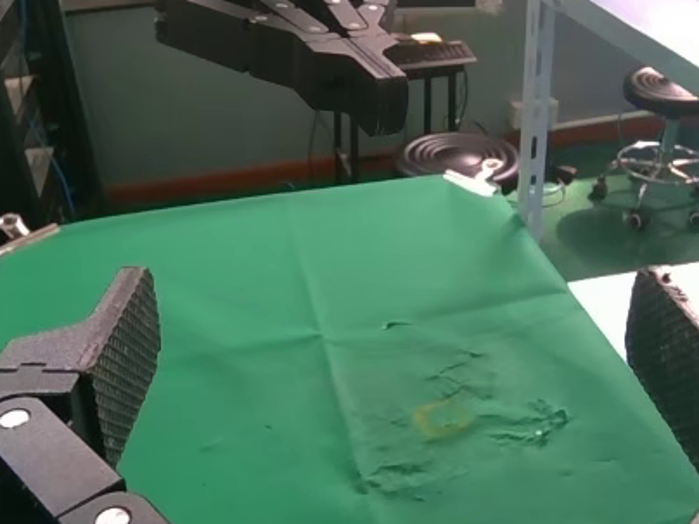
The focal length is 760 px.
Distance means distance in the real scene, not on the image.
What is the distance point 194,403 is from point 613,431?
0.336m

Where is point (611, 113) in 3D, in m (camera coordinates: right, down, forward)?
(0.940, -0.535, 2.694)

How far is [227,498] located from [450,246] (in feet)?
1.204

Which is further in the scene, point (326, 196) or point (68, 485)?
point (326, 196)

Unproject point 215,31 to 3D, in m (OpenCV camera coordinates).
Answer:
(-0.054, -0.093, 0.303)

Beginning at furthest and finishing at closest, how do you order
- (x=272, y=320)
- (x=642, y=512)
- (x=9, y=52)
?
(x=9, y=52)
(x=272, y=320)
(x=642, y=512)

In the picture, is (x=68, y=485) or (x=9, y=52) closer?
(x=68, y=485)

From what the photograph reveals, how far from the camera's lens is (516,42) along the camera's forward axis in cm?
243.1

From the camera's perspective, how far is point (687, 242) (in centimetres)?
219.9

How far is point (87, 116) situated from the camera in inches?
89.90

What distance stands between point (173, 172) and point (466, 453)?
206.4 centimetres

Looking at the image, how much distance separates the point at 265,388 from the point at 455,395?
0.523ft

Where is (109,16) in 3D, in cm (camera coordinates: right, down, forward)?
(-68.9, -70.6, 215.0)

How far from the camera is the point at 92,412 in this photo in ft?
0.385

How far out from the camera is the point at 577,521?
1.701ft

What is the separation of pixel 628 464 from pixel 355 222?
0.403m

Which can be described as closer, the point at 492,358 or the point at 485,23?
the point at 492,358

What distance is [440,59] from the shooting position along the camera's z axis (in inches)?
84.43

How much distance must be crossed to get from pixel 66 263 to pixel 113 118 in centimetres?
162.5

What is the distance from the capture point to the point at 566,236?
2.259 m

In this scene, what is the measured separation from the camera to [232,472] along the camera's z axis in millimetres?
570

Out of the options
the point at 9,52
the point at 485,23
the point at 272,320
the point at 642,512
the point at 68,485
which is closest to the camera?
the point at 68,485

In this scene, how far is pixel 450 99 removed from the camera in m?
2.306
